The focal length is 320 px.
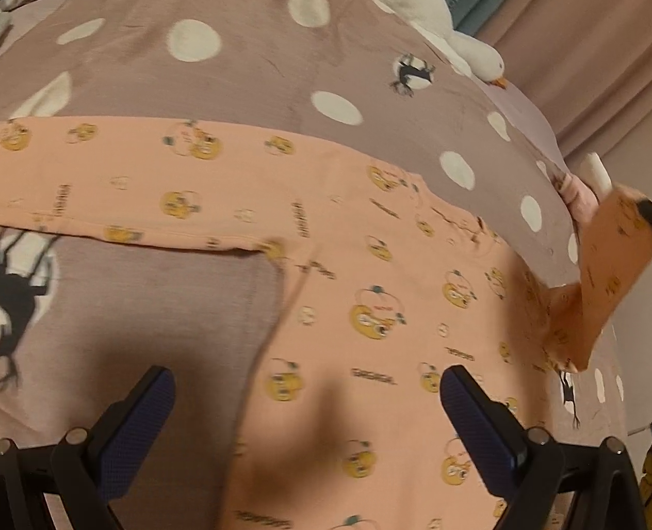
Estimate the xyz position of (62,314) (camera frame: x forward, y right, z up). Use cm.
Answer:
(12.7, -14.3, -2.5)

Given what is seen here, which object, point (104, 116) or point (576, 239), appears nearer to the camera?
point (104, 116)

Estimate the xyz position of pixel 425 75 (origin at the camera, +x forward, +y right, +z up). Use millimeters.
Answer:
(430, 163, 307)

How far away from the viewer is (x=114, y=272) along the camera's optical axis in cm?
15.5

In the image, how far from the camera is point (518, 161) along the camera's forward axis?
49.2 centimetres

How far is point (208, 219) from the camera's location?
20.1cm

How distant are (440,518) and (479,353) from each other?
0.496 feet

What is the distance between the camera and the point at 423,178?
37.2 cm

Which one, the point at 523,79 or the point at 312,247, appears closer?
the point at 312,247

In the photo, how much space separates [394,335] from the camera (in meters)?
0.225

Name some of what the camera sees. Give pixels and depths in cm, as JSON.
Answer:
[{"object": "peach shirt", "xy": [362, 313], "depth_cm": 22.0}]

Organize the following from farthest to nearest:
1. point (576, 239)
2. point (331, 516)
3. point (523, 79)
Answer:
point (523, 79) → point (576, 239) → point (331, 516)

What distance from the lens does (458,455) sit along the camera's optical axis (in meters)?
0.197

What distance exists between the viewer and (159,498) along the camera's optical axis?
108 millimetres

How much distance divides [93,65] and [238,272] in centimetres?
26.8

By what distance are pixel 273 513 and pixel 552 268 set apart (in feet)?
1.847

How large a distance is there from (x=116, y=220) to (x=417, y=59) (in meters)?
0.496

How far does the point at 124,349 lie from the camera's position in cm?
13.8
